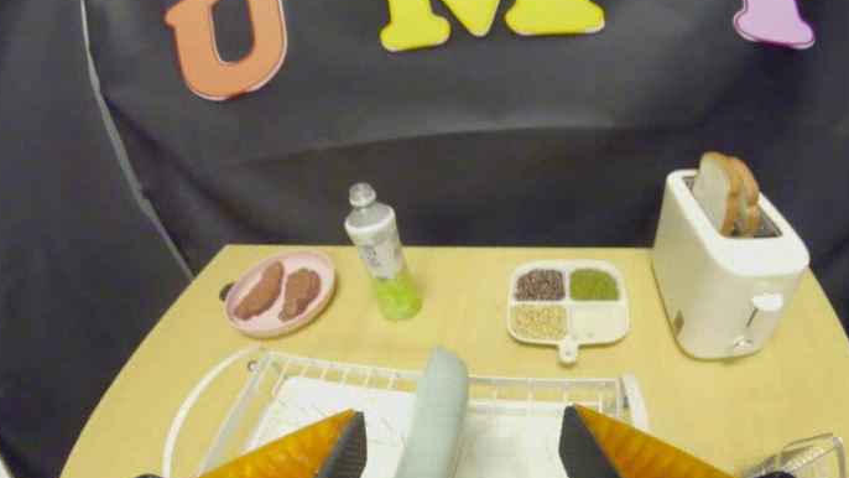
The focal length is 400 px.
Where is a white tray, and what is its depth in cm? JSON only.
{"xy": [567, 302], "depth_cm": 55.7}
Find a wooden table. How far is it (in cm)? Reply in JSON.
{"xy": [754, 398], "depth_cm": 36.8}
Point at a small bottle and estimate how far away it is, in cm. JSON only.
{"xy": [380, 252], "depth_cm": 48.6}
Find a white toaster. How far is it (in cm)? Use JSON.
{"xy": [727, 280], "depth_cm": 35.2}
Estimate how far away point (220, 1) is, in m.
0.473
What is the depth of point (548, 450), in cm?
36.3
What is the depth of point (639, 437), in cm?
11.3
